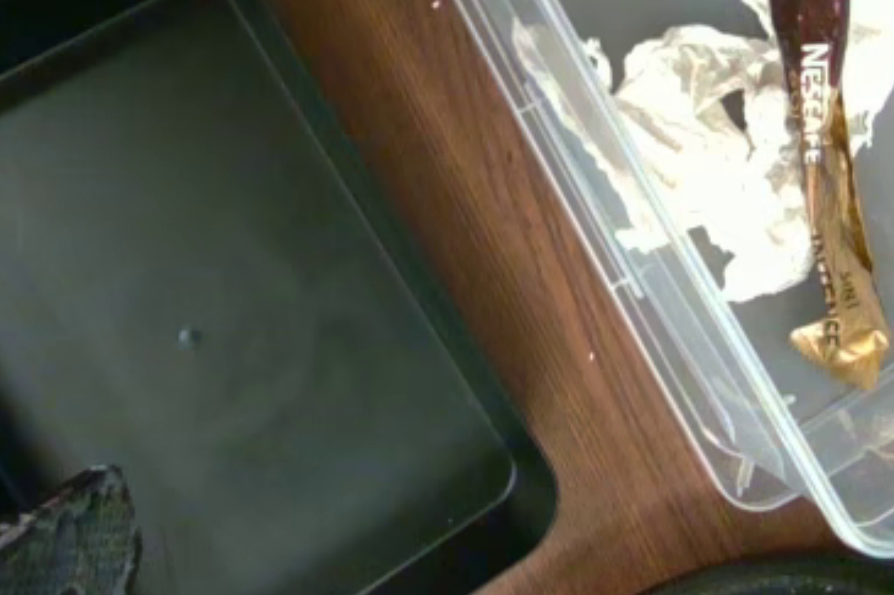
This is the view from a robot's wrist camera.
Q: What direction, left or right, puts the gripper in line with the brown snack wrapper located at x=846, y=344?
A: right
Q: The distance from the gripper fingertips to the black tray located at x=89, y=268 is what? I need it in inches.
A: 10.8
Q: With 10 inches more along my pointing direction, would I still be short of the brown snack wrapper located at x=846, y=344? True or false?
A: False.
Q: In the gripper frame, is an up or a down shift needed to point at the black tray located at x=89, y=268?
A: down
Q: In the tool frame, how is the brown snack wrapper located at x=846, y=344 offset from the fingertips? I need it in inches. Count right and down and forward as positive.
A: [5.3, 4.8, 8.3]
